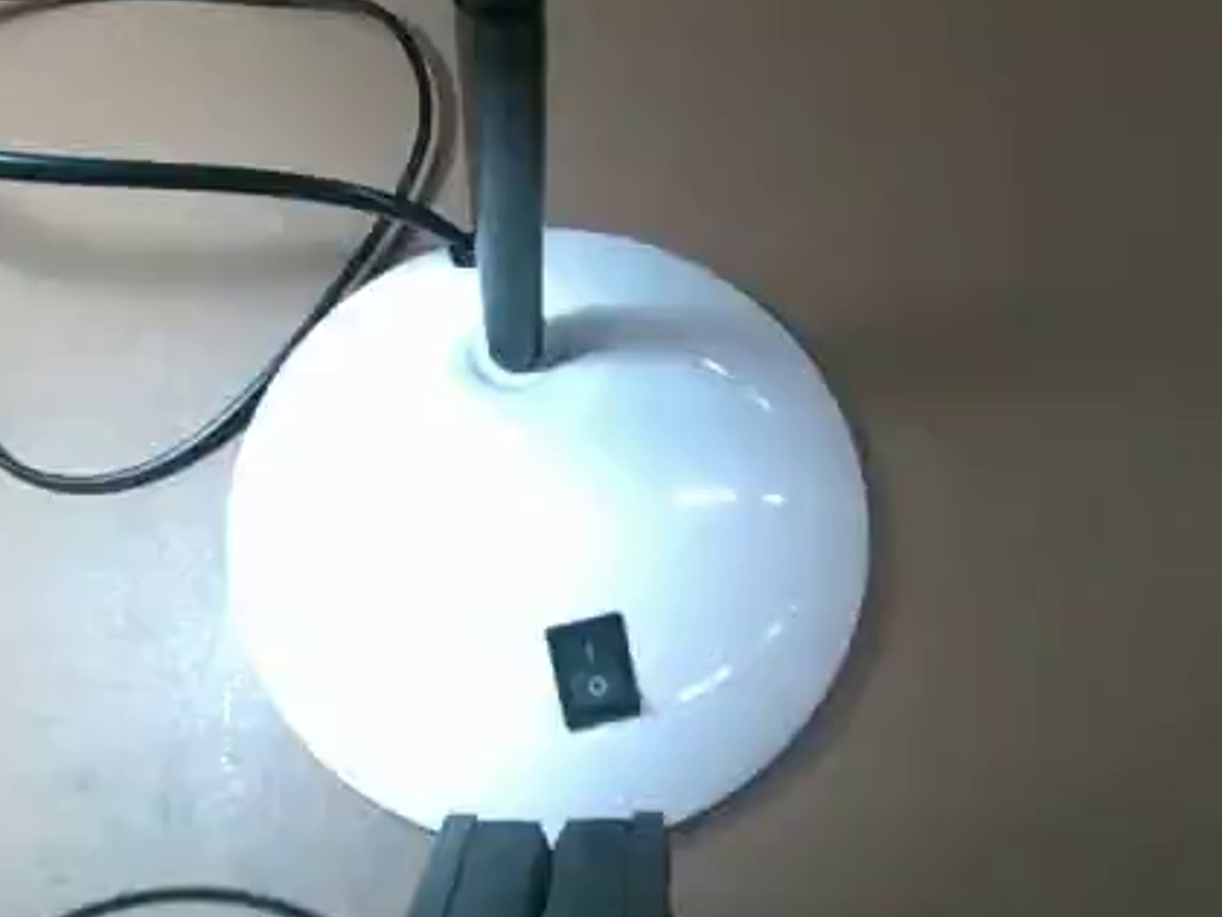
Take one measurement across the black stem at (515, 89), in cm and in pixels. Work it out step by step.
Real span ≈ 1.0 cm
Edges: (467, 94), (546, 87)
Span in the image = sqrt((546 - 467)^2 + (94 - 87)^2) = 79 px
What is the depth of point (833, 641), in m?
0.243
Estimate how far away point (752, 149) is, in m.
0.283
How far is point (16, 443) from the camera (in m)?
0.253
